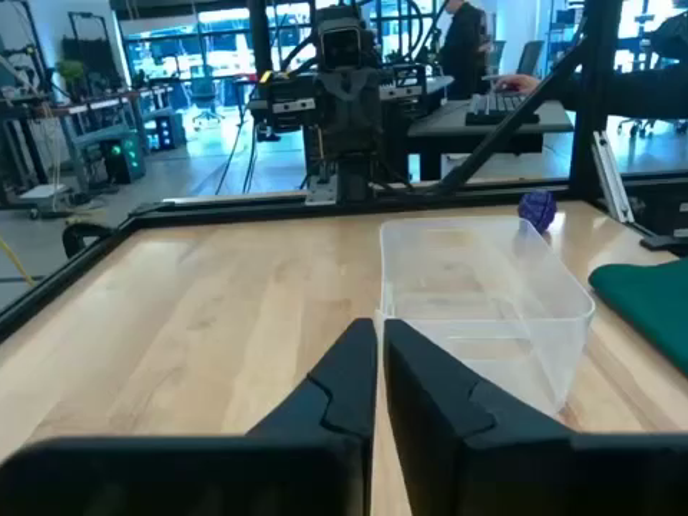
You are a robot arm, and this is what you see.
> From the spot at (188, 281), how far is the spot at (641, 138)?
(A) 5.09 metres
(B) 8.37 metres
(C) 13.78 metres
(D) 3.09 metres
A
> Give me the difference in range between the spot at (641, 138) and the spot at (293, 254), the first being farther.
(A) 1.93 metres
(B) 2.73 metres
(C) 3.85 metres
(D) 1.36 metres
C
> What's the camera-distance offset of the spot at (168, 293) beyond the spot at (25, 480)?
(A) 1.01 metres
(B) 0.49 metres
B
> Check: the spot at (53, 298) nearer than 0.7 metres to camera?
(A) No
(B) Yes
B
